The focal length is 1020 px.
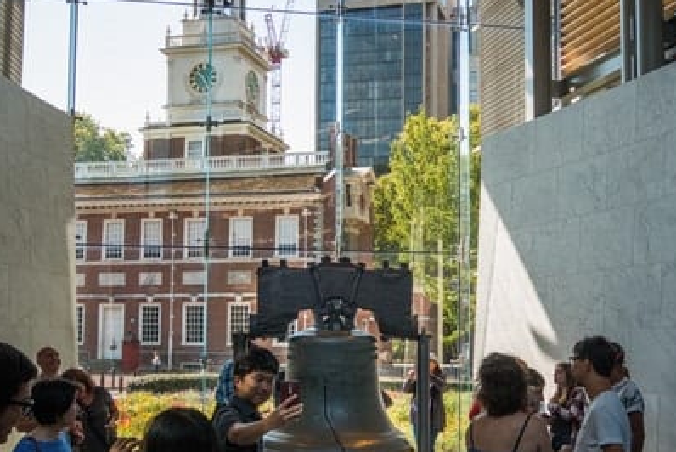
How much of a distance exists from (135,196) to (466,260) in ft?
13.6

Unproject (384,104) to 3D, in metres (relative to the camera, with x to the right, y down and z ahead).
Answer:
(0.60, -1.55, 12.92)

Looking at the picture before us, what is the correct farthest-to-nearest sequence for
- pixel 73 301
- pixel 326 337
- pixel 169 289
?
pixel 169 289 > pixel 73 301 > pixel 326 337

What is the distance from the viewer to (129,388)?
460 inches

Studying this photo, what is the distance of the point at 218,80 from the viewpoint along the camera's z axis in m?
12.2

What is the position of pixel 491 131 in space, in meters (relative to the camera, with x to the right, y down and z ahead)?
(1.88, -1.15, 12.35)

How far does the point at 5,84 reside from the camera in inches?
345

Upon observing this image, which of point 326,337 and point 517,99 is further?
point 517,99

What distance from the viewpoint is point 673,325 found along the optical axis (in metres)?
7.22

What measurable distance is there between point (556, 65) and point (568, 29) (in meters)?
0.40

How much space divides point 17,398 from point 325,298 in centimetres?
184

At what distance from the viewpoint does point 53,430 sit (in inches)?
142

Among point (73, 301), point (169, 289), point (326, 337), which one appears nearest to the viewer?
point (326, 337)

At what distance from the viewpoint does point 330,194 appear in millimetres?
12566

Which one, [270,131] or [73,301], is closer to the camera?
[73,301]

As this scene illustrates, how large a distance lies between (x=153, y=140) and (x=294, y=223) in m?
1.96

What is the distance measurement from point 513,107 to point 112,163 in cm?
477

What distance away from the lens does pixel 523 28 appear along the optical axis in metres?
11.4

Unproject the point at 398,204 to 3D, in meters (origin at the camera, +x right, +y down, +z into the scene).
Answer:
(0.77, -0.27, 12.89)

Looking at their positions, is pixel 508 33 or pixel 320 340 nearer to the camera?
pixel 320 340

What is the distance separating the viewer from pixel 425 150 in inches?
505

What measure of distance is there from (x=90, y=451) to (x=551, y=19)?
22.5 feet

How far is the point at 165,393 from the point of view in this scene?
11.8 meters
